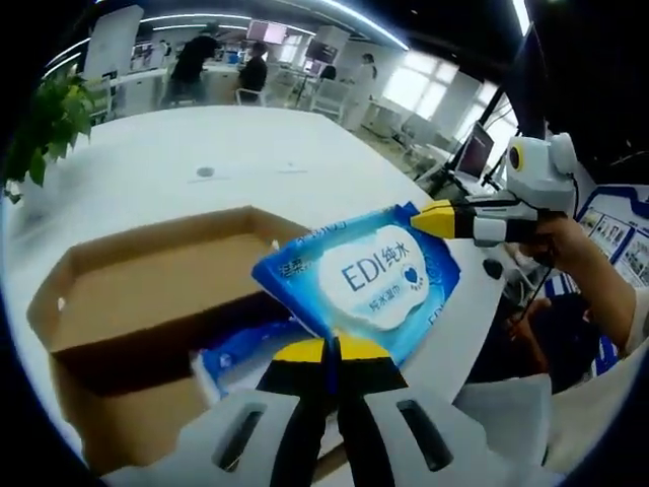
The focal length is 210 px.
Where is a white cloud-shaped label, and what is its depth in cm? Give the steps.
Pixel: (372, 279)
Edge pixels: (359, 241), (394, 327)
Apparent size = sqrt((394 - 359)**2 + (327 - 241)**2) = 93 px
Physical size ~ 6.8 cm
Depth = focal length * physical size / apparent size = 210 * 6.8 / 93 = 15.4 cm
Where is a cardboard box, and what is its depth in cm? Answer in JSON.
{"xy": [169, 278], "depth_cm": 16.8}
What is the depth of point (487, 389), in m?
0.211
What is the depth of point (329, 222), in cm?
40.4
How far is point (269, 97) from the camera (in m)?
2.262
